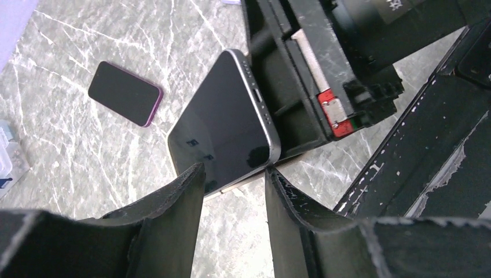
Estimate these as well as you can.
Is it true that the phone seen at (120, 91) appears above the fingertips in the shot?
Yes.
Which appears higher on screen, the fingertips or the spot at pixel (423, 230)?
In the image, the fingertips appear higher than the spot at pixel (423, 230).
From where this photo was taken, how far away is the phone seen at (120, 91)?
Somewhere near 42.4 cm.
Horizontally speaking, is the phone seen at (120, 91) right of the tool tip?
No
